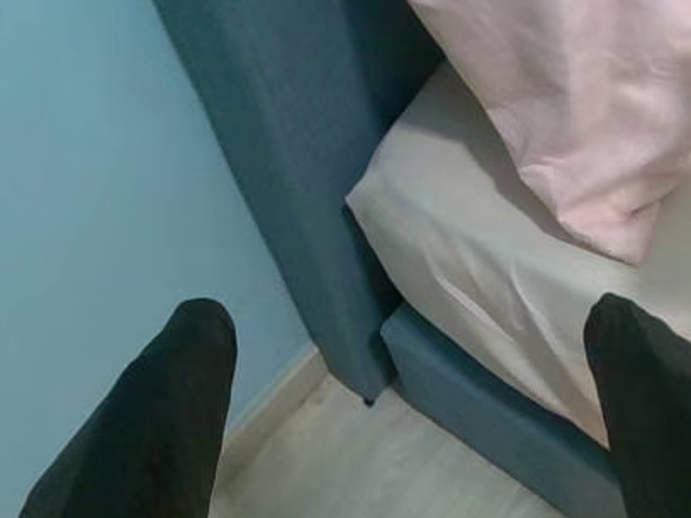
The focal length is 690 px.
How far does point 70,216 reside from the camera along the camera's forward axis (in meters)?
0.504

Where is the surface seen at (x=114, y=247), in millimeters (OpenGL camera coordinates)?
(-182, 10, -545)

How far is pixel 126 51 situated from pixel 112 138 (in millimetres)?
63

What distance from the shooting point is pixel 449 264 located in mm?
494

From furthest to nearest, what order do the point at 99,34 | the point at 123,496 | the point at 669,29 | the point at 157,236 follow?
the point at 157,236 → the point at 99,34 → the point at 669,29 → the point at 123,496

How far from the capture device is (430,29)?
0.414 meters

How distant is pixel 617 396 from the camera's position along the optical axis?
9.6 cm

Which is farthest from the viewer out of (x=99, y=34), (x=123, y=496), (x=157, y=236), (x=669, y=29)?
(x=157, y=236)

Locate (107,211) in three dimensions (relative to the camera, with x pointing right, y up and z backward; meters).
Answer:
(-0.181, 0.036, -0.525)

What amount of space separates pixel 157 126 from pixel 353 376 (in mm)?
405

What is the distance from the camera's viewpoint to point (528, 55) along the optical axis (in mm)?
396

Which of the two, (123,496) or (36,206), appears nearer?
(123,496)

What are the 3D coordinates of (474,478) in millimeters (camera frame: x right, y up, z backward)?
(146, -249, -786)

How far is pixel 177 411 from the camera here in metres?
0.081

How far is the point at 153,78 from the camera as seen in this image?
1.629 ft

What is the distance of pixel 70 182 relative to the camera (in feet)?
1.611

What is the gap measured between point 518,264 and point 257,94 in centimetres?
21.0

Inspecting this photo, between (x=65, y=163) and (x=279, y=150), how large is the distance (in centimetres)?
15.0

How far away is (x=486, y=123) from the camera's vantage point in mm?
494

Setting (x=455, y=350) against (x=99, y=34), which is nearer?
(x=99, y=34)

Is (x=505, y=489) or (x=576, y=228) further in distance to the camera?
(x=505, y=489)

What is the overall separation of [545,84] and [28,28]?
314mm

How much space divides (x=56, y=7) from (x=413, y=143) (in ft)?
0.849
